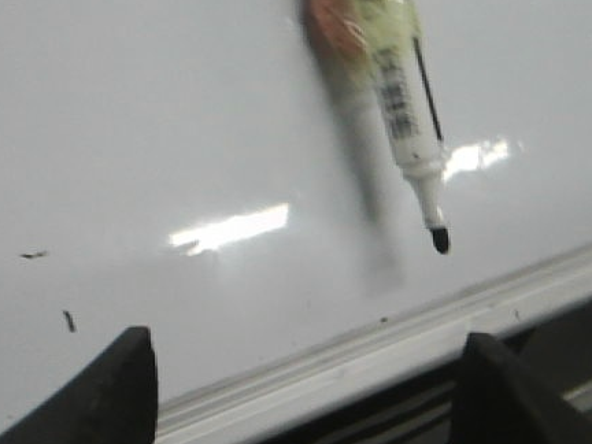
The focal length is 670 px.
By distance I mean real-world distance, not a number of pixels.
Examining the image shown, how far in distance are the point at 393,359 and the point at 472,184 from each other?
0.064 m

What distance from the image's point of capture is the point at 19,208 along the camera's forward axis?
0.171 m

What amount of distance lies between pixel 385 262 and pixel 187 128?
0.076 meters

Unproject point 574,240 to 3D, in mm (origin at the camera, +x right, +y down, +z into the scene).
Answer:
(101, 7, 245)

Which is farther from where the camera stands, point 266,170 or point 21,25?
point 266,170

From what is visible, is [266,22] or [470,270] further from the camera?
[470,270]

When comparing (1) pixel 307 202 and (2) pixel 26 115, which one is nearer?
(2) pixel 26 115

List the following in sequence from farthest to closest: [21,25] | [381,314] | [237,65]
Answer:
[381,314] > [237,65] > [21,25]

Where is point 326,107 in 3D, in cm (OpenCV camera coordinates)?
(0.9, -3.5, 20.3)

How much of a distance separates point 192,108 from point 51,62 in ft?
0.122

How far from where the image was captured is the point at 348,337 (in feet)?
0.688

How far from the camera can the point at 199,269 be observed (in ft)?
0.623

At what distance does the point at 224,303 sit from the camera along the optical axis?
0.194 m

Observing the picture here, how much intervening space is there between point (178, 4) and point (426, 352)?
5.11 inches

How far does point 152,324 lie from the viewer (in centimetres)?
18.6

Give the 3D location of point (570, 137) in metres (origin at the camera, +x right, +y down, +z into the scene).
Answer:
(0.100, -0.031, 0.243)

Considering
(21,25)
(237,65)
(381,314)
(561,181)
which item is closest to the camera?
(21,25)

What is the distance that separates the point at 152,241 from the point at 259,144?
41 mm

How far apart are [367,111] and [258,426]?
9.9cm

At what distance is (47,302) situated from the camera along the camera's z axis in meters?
0.175

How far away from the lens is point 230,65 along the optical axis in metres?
0.189

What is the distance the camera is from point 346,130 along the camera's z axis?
206 millimetres

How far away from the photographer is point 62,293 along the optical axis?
17.7cm
